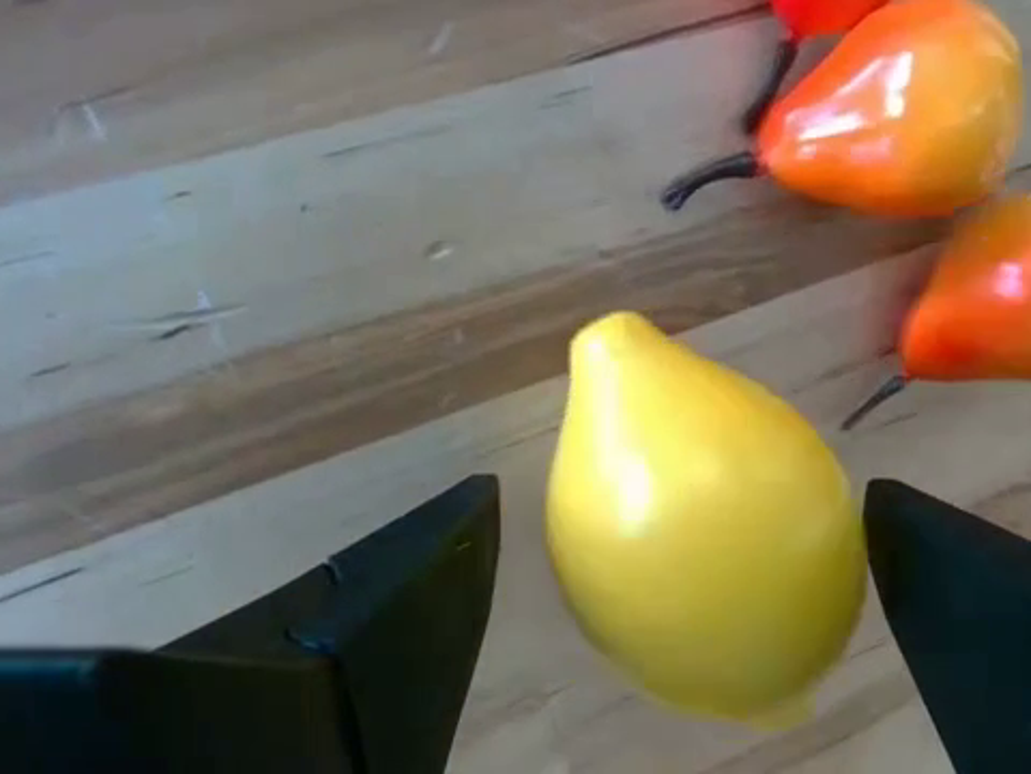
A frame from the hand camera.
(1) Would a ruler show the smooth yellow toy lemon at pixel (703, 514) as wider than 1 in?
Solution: yes
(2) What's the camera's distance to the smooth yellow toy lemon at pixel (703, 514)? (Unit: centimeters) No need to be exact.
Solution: approx. 8 cm
